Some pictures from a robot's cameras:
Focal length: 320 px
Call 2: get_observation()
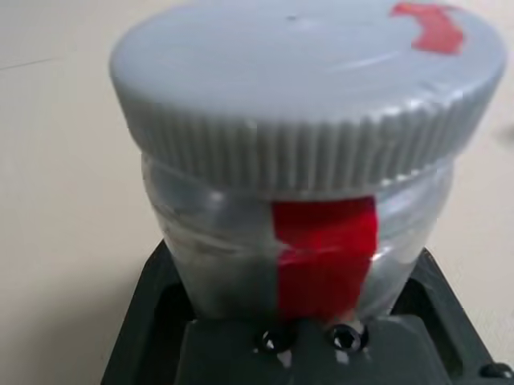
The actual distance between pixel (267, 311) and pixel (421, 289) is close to 0.040 meters.
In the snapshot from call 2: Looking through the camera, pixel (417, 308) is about 0.078 meters away.
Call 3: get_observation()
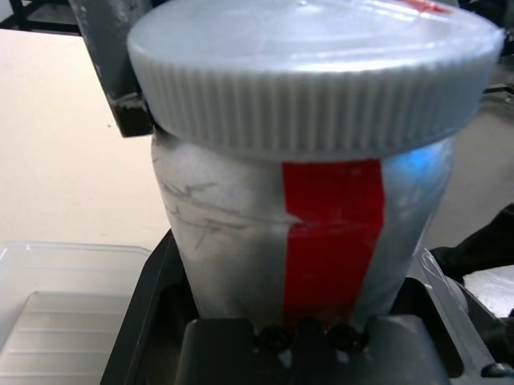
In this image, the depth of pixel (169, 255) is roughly 0.091 meters.
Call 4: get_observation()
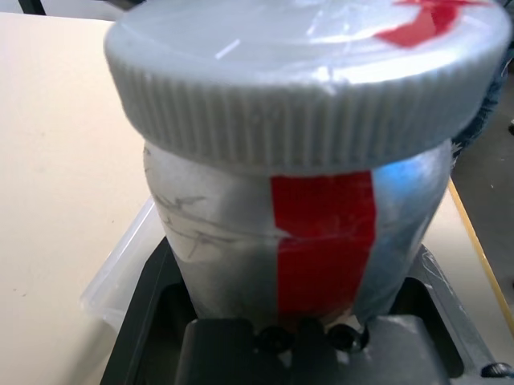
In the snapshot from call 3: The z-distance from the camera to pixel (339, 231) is 0.059 meters.
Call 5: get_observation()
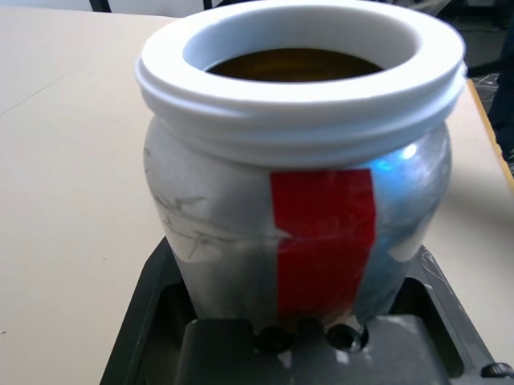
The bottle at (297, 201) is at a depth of 0.056 meters.
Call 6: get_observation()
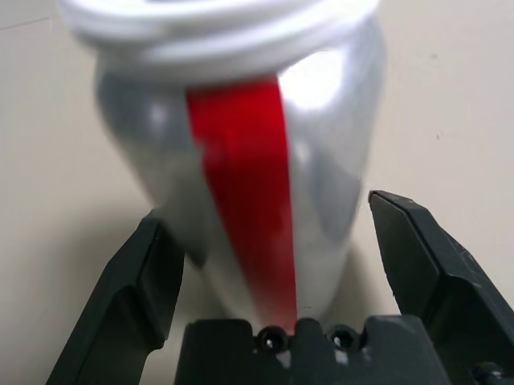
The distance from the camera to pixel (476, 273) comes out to 0.075 meters.
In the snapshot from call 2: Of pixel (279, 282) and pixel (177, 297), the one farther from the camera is pixel (177, 297).
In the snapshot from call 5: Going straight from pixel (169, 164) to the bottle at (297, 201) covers 0.025 meters.
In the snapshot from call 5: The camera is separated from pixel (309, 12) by 0.075 meters.
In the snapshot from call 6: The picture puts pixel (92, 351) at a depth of 0.064 meters.
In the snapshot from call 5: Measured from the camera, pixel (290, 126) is 0.048 meters away.
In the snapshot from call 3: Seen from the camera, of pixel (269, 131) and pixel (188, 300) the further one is pixel (188, 300).
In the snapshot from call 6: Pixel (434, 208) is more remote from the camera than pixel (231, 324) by 0.080 meters.
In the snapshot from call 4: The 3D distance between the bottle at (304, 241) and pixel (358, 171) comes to 0.016 meters.
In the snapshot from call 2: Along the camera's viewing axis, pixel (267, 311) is 0.066 meters out.
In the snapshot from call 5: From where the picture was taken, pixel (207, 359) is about 0.058 meters away.
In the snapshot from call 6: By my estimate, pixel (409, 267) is 0.092 meters from the camera.
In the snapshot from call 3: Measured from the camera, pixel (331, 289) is 0.067 meters away.
